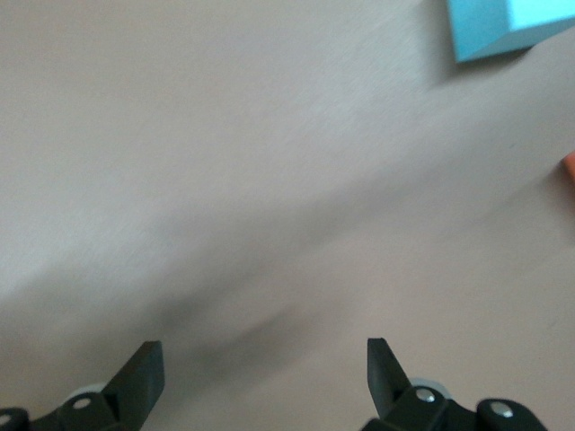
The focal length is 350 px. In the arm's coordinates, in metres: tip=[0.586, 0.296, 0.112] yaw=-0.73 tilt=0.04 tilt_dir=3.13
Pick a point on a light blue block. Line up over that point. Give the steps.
Light blue block: pixel (488, 27)
Spot straight below the gripper: (279, 270)
Gap right in the picture: about 0.136 m
Gap up in the picture: about 0.169 m
Picture right, in the arm's axes = (cos(yaw), sin(yaw)) = (cos(-0.73), sin(-0.73)) = (0.745, -0.667)
Picture up, in the arm's axes = (-sin(yaw), cos(yaw)) = (0.667, 0.745)
Move = gap right * picture right + gap up * picture up = 0.136 * (0.745, -0.667) + 0.169 * (0.667, 0.745) = (0.214, 0.035) m
New position = tip + move = (0.586, 0.296) + (0.214, 0.035) = (0.800, 0.331) m
Length of the move = sqrt(0.214^2 + 0.035^2) = 0.217 m
Lined up to begin with (within 0.02 m)? 0.217 >= 0.02, so no
